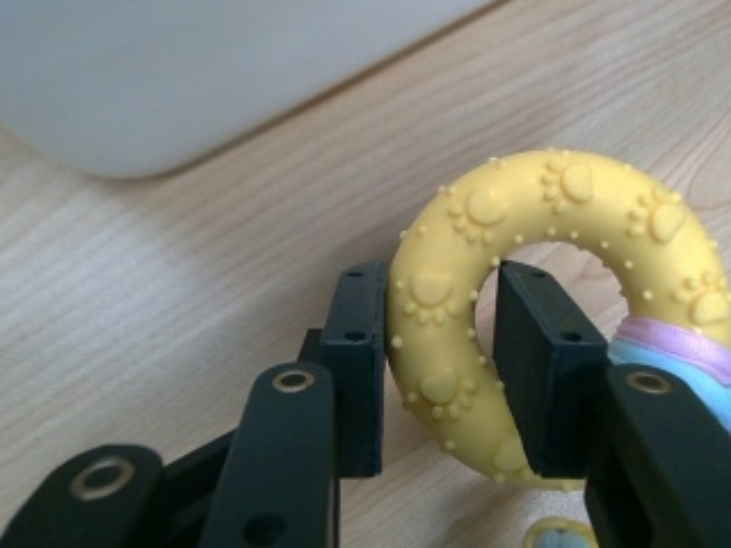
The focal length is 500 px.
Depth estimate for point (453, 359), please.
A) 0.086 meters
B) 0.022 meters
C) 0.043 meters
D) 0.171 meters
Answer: A) 0.086 meters
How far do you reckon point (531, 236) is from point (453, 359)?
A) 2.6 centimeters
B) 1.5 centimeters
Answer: A) 2.6 centimeters
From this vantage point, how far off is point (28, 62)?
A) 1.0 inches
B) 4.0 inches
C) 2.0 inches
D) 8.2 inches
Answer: B) 4.0 inches
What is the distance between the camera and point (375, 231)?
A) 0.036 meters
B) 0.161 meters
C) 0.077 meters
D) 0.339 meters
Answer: B) 0.161 meters
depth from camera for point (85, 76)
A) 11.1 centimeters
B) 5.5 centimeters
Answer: A) 11.1 centimeters
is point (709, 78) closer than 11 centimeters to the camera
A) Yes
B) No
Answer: B) No
